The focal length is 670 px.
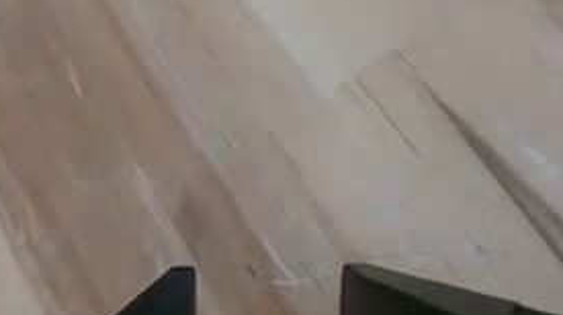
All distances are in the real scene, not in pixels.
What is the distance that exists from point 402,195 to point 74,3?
0.10 metres

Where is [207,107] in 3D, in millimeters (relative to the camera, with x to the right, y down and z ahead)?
(-18, -12, 156)

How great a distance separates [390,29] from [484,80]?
0.02 metres

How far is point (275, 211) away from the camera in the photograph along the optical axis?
14.8 cm

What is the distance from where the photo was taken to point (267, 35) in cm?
15.9

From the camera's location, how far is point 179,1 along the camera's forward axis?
0.16 meters

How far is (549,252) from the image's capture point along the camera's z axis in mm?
140

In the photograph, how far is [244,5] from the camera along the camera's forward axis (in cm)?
16.1

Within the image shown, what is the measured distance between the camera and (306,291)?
0.14 metres

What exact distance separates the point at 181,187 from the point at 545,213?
0.08m

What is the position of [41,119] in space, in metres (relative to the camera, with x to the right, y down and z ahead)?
(-0.060, -0.010, 0.161)

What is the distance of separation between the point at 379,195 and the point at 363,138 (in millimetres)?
13

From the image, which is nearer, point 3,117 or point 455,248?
point 455,248

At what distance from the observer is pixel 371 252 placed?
0.14 meters

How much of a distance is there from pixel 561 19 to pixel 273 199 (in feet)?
0.24

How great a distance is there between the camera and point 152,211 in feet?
0.50

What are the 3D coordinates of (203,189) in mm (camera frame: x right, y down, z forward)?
(-18, 7, 152)

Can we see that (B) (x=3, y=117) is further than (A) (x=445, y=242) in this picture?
Yes

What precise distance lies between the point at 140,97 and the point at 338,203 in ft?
0.18

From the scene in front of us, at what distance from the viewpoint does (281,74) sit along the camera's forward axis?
0.16 meters
